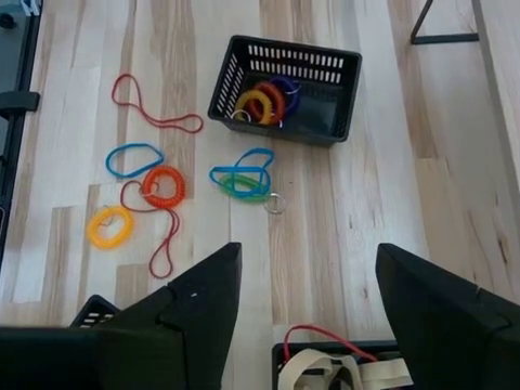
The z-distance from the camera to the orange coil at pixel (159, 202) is 0.42 metres.
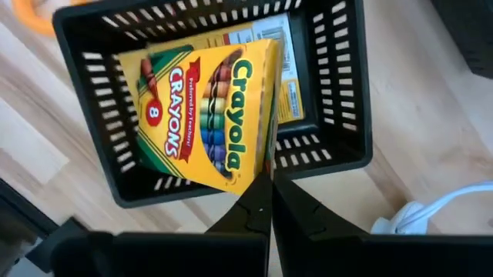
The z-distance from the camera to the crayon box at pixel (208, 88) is 0.12 metres.
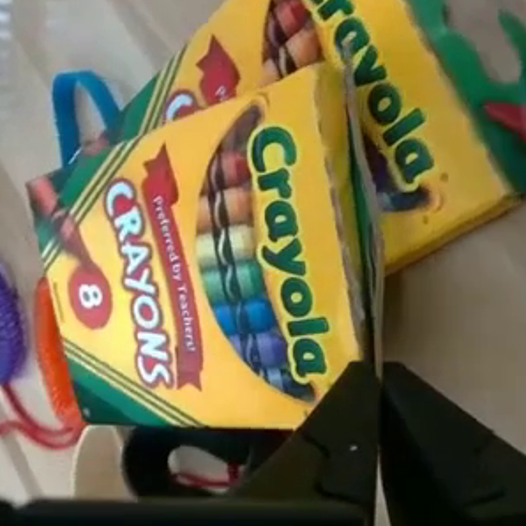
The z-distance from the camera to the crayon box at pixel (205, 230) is 0.13 metres.
